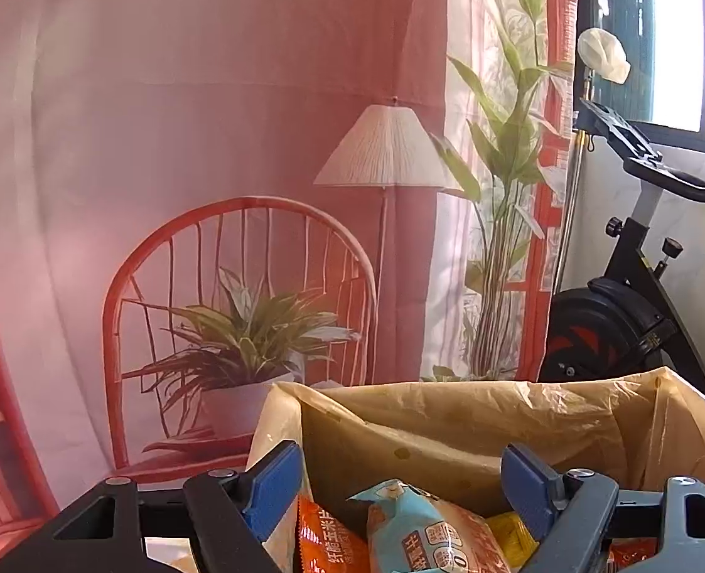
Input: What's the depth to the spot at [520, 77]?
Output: Estimated at 78.6 cm.
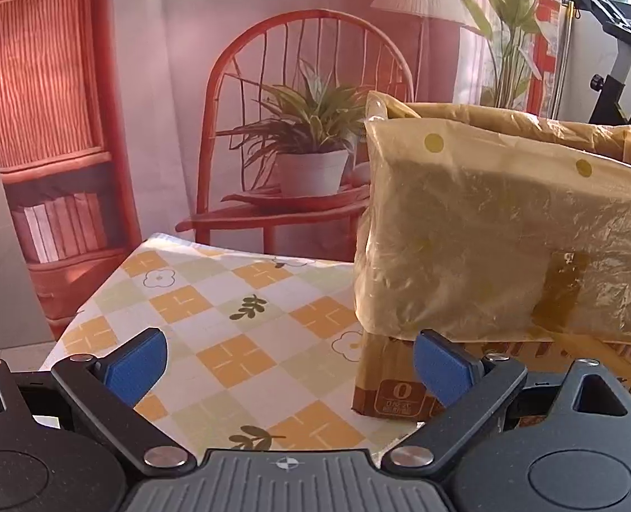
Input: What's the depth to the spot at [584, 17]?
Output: Estimated at 115.5 cm.
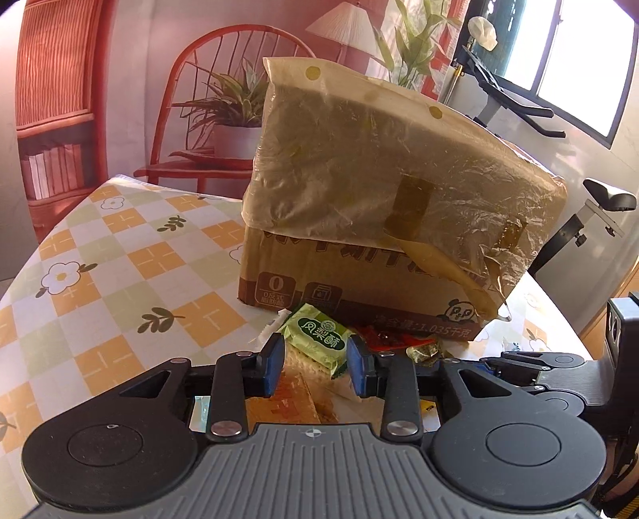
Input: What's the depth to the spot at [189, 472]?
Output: Estimated at 4.4 cm.
